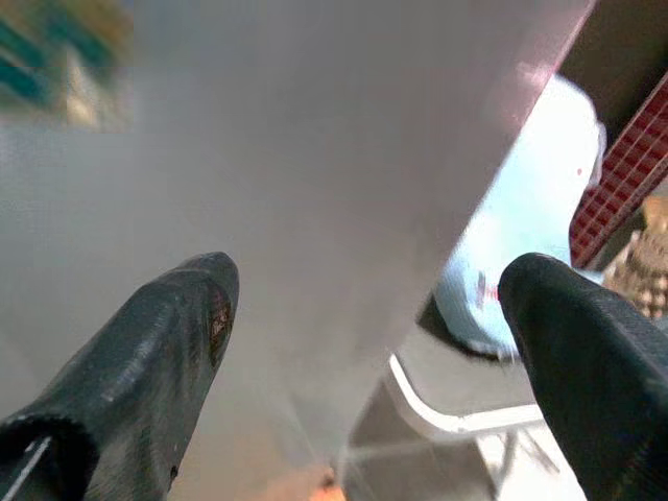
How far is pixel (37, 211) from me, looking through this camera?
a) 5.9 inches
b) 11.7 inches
a)

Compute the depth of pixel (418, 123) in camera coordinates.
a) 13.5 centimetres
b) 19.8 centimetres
b)

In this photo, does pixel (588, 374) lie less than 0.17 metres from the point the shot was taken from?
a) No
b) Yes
b)

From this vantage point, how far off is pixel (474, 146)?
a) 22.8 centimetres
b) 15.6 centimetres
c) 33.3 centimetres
a)

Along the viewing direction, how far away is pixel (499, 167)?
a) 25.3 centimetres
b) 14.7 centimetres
a)

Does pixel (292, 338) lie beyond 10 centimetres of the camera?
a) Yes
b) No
a)

